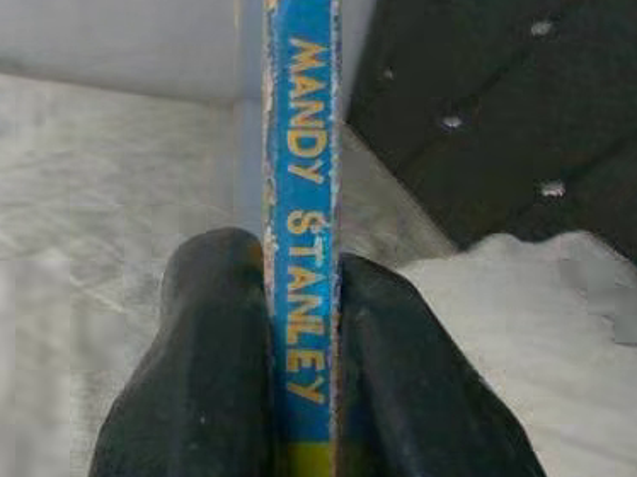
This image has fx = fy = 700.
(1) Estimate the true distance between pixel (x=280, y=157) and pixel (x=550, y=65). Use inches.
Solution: approx. 37.5 inches
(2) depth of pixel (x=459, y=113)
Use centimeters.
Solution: approx. 113.0 centimeters
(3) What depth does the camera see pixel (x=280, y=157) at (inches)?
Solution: approx. 3.1 inches
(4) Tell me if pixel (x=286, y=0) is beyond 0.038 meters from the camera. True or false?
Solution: true
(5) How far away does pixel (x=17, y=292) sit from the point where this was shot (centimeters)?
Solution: approx. 72.3 centimeters
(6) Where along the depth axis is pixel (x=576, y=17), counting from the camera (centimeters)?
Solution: approx. 92.1 centimeters
